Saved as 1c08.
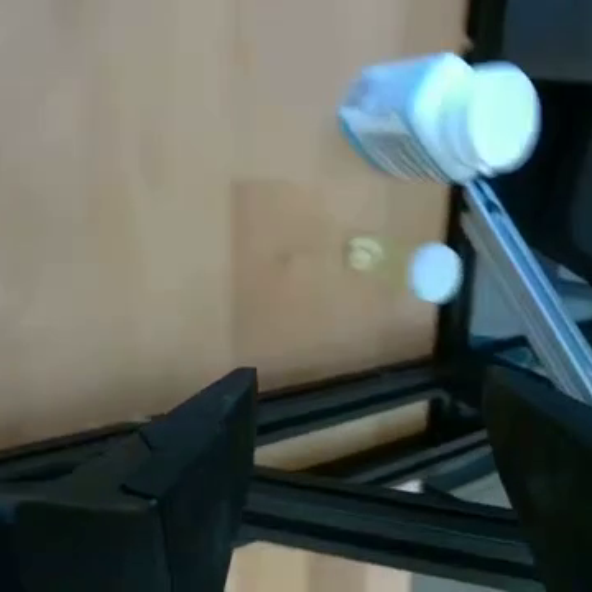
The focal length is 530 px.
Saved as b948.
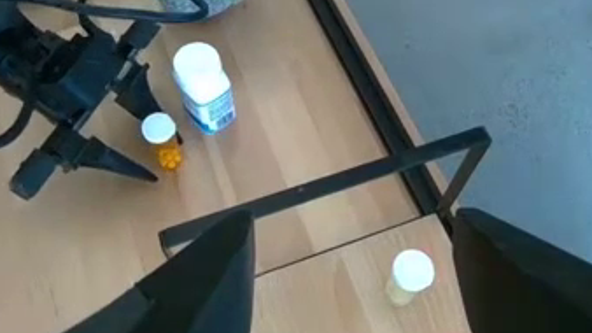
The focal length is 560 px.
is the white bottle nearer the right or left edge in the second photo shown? left
